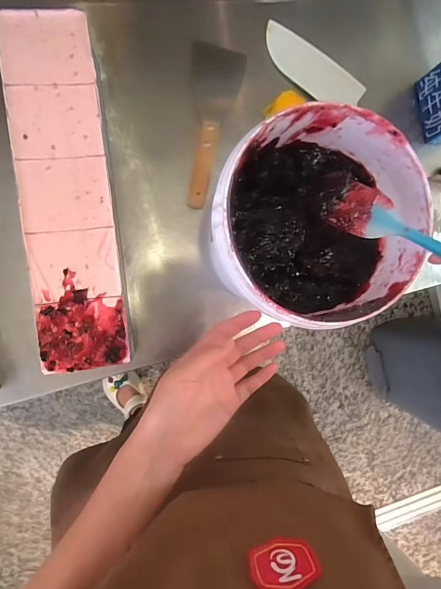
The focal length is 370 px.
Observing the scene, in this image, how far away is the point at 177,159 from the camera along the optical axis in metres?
0.504

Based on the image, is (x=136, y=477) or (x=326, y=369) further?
(x=326, y=369)

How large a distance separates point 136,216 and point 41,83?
177 mm

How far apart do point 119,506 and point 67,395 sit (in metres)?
1.044

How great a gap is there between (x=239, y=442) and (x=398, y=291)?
0.235m

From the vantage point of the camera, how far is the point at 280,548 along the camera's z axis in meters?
0.232

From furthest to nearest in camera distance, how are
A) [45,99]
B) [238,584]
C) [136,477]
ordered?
[45,99]
[136,477]
[238,584]

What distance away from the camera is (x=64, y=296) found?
16.79 inches

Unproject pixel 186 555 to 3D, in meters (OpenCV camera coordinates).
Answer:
(-0.022, 0.167, 0.234)

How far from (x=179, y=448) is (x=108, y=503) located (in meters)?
0.070

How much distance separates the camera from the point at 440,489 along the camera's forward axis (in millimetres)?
1439

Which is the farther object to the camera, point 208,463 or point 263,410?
point 263,410

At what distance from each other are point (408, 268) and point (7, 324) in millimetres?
488

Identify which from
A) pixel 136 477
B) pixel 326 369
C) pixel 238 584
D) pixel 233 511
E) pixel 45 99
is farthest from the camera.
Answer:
pixel 326 369

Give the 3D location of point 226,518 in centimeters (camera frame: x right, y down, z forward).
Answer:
(0.5, 16.2, 26.6)

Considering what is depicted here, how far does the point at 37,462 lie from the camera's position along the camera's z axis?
121.7 cm

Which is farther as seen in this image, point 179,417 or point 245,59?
point 245,59

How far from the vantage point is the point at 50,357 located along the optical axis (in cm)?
41.9

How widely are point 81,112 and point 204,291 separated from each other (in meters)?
0.258

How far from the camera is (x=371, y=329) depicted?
138.8cm

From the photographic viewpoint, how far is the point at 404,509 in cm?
142.0

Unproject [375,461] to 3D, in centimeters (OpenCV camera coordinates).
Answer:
(58.9, 63.4, 139.8)

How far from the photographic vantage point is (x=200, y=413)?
0.334 metres
